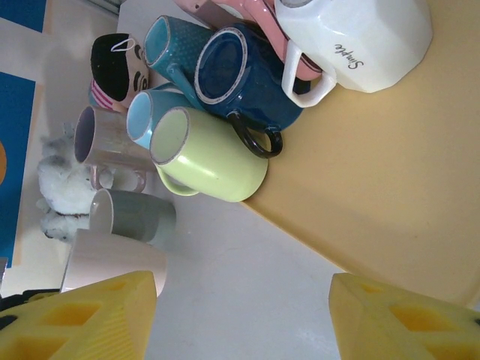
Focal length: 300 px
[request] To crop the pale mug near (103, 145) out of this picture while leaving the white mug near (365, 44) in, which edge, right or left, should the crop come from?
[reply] left
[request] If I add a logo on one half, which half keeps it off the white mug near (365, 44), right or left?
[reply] left
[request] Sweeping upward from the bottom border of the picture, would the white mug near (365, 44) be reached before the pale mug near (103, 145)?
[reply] no
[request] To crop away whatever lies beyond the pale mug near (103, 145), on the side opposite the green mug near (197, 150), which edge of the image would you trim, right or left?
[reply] left
